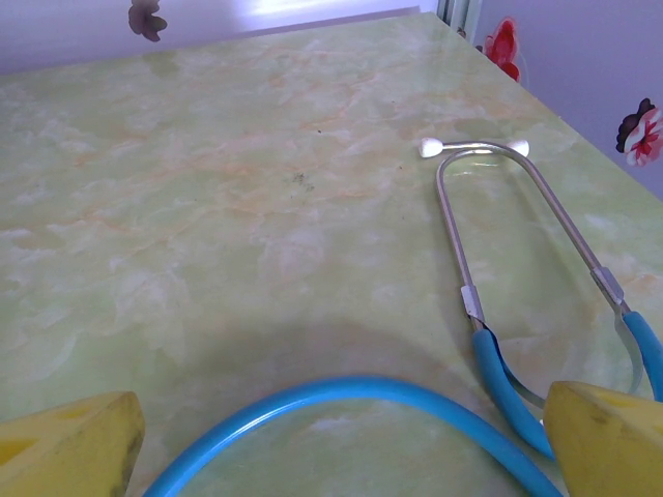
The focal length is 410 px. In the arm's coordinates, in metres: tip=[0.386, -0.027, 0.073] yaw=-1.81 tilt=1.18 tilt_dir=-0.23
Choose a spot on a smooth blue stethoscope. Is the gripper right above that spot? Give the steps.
Smooth blue stethoscope: pixel (343, 390)
Where the gripper would land: (347, 478)
Error right in the image ≈ -0.001 m
Error up in the image ≈ 0.028 m
Image right, in the arm's axes = (cos(yaw), sin(yaw)) = (cos(-1.81), sin(-1.81)) = (-0.237, -0.972)
Image up, in the arm's axes = (-sin(yaw), cos(yaw)) = (0.972, -0.237)
Move = error right * image right + error up * image up = -0.001 * (-0.237, -0.972) + 0.028 * (0.972, -0.237) = (0.027, -0.006) m
New position = tip + move = (0.386, -0.027) + (0.027, -0.006) = (0.413, -0.033) m
Distance to move = sqrt(0.027^2 + (-0.006)^2) = 0.028 m
Lined up (within 0.02 m)? 0.028 >= 0.02, so no
